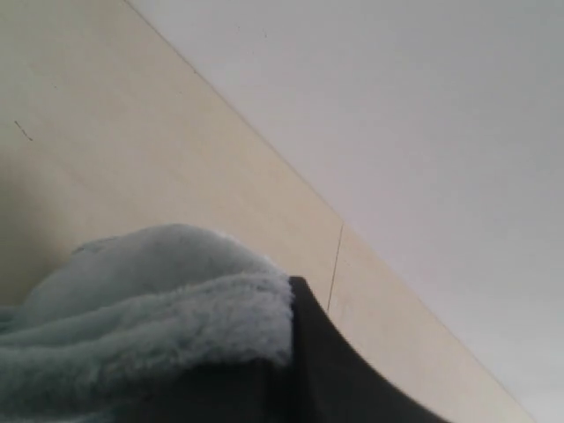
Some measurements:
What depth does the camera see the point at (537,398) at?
The distance between the lens and the point at (537,398) is 105.3 cm.

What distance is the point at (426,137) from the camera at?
The photo places the point at (426,137) at a depth of 58.7 cm.

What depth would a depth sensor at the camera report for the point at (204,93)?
The depth of the point at (204,93) is 63.5 cm.

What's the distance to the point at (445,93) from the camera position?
The point at (445,93) appears at a camera distance of 53.2 cm.

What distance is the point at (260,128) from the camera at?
In this image, the depth of the point at (260,128) is roughly 66.0 cm.

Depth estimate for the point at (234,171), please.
The point at (234,171) sits 62.7 cm from the camera.

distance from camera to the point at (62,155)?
The point at (62,155) appears at a camera distance of 44.6 cm.

